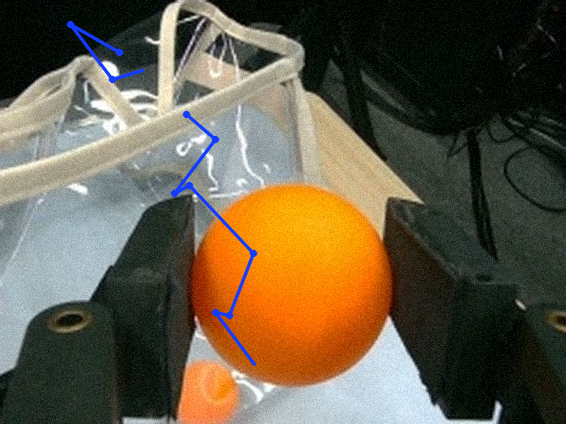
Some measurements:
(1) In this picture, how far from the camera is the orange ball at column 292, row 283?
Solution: Approximately 85 mm
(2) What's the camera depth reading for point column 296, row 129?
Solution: Approximately 265 mm
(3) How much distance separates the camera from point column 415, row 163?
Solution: Approximately 1559 mm
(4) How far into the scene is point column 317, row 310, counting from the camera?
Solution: Approximately 84 mm
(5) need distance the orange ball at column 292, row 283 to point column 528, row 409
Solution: Approximately 38 mm
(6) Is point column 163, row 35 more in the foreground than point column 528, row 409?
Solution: No
